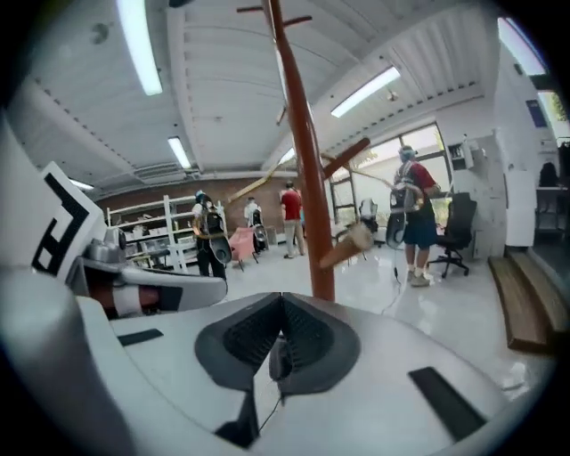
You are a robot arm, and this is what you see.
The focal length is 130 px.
[request] Find which of the spot at pixel (172, 138) and the spot at pixel (252, 204) lies farther from the camera. Reply in plain English.
[reply] Out of the spot at pixel (172, 138) and the spot at pixel (252, 204), the one further from the camera is the spot at pixel (252, 204).
[request] Find which of the spot at pixel (279, 143) and the spot at pixel (241, 288) lies farther from the camera. Reply in plain English.
[reply] Out of the spot at pixel (279, 143) and the spot at pixel (241, 288), the one further from the camera is the spot at pixel (279, 143).
[request] Find which of the spot at pixel (308, 134) and the spot at pixel (381, 125) lies farther from the camera. Reply in plain English.
[reply] Out of the spot at pixel (308, 134) and the spot at pixel (381, 125), the one further from the camera is the spot at pixel (381, 125).
